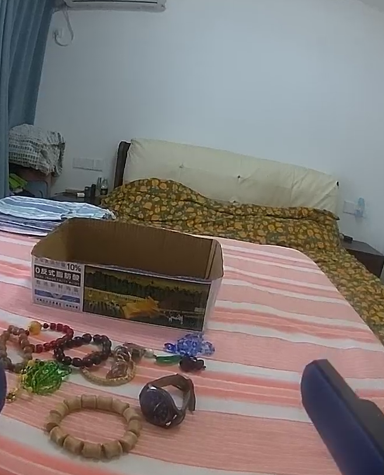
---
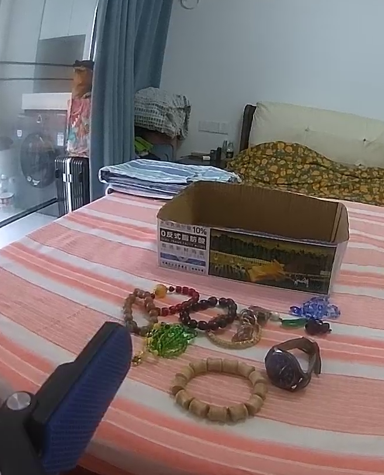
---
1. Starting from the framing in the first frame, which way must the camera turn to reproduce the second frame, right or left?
left
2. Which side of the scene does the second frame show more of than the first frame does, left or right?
left
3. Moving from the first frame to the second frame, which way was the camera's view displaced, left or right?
left
